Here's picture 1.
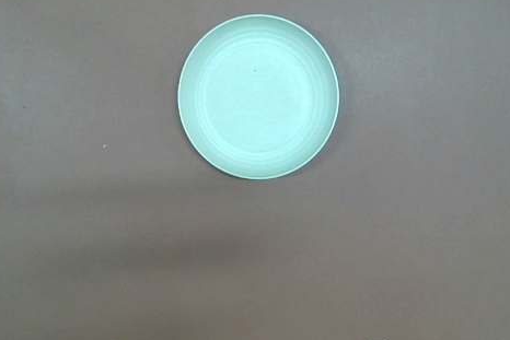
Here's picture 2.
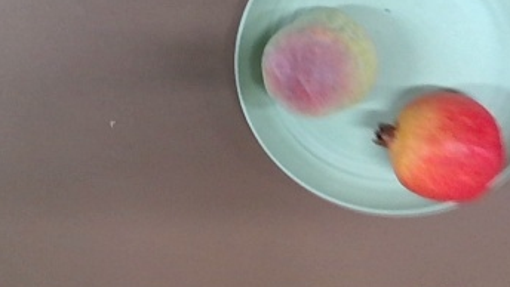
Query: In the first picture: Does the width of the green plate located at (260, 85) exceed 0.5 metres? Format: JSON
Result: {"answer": false}
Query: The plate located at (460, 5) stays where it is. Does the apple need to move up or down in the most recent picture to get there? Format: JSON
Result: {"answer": "up"}
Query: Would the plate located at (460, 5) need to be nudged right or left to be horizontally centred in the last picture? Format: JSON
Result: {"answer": "left"}
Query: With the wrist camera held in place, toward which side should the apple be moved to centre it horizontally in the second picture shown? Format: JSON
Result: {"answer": "left"}
